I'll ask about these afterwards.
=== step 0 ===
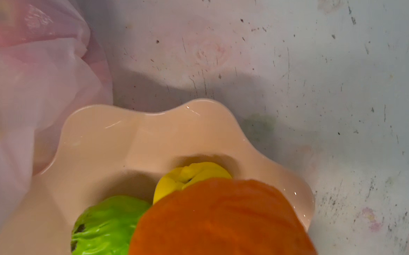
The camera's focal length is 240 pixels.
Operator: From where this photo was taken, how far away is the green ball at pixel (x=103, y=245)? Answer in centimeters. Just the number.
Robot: 16.4
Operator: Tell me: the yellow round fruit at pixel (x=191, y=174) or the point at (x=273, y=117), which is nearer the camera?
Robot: yellow round fruit at pixel (x=191, y=174)
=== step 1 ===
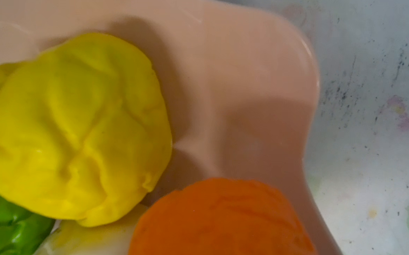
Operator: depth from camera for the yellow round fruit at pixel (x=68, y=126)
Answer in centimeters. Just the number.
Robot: 7.9
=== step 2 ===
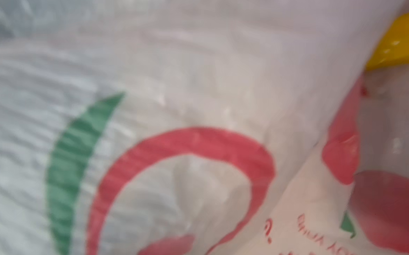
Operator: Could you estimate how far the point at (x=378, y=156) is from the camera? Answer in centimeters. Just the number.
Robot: 14.7
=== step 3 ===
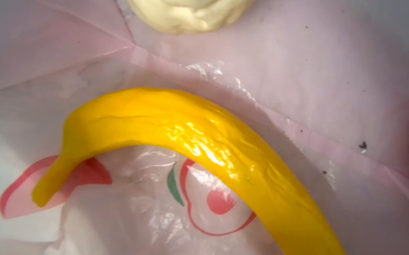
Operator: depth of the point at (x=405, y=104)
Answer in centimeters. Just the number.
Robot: 12.2
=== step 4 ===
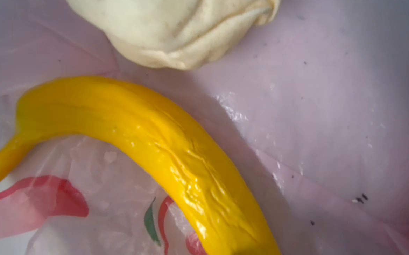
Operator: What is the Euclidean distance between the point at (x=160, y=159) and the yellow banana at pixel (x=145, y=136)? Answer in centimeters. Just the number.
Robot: 1.1
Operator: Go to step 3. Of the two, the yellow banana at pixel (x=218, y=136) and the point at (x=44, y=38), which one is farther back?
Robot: point at (x=44, y=38)
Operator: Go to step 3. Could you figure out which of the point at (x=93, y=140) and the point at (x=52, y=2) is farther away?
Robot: point at (x=52, y=2)
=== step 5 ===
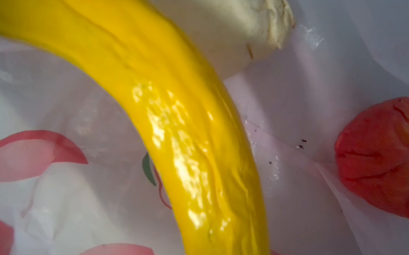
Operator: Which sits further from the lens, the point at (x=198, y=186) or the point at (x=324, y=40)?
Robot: point at (x=324, y=40)
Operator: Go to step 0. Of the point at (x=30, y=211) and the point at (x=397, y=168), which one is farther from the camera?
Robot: point at (x=397, y=168)
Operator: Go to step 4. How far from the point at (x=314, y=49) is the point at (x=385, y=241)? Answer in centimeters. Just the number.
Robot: 9.8
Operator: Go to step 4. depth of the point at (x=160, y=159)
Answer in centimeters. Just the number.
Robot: 10.3
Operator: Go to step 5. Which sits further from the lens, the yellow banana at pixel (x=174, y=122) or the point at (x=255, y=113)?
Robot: point at (x=255, y=113)
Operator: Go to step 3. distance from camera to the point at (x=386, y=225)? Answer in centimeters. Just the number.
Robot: 12.4
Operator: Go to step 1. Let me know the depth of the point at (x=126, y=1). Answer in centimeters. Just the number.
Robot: 10.4
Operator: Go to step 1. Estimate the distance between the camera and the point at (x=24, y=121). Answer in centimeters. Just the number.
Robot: 7.6
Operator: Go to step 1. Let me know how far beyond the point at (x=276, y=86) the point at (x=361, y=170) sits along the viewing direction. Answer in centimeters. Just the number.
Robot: 6.2
